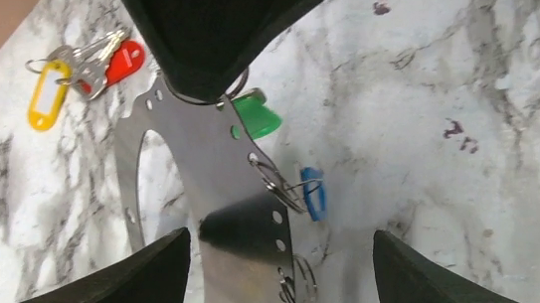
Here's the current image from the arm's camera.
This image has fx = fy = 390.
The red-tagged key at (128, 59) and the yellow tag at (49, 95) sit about 2.4 in from each other.
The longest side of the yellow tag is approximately 1.9 in.
